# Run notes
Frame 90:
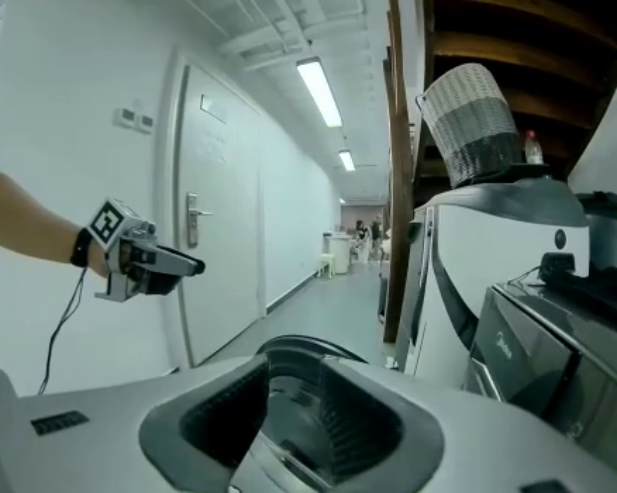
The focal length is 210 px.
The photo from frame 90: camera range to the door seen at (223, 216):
5 feet.
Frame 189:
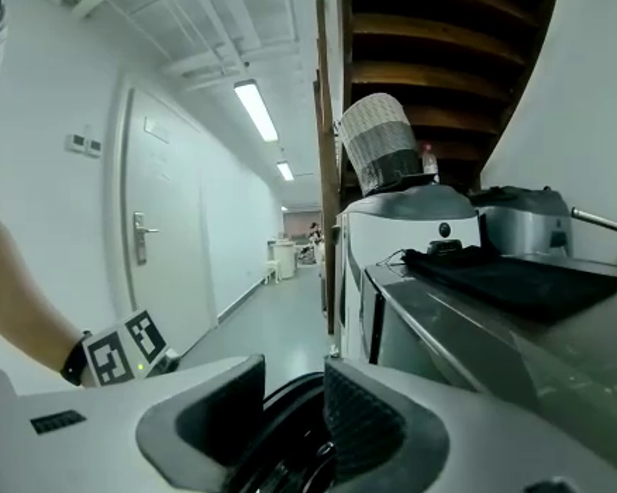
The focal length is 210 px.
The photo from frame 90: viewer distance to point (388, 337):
5 feet.
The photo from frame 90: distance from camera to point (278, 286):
8 feet.
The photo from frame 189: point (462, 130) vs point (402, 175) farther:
Point (462, 130).
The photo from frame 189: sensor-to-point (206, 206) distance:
7 feet.
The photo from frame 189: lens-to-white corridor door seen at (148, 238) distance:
4 feet.
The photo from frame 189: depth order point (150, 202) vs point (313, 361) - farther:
Point (313, 361).
